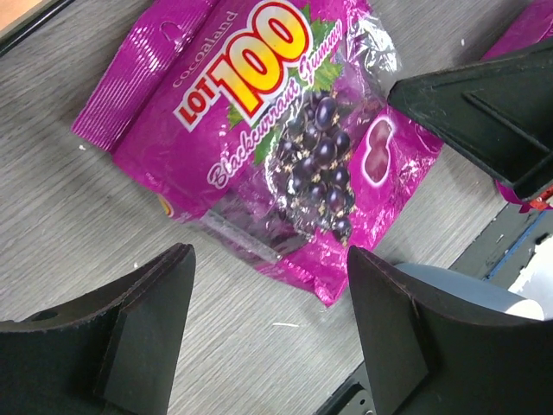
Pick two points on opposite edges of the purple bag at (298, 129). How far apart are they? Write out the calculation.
Actual size ≈ 17.4 cm
Opposite edges: (137, 23), (407, 201)
Size in the image = √((407 − 137)² + (201 − 23)²) = 323 px
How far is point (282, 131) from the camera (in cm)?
15.8
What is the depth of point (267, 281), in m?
0.249
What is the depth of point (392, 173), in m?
0.197
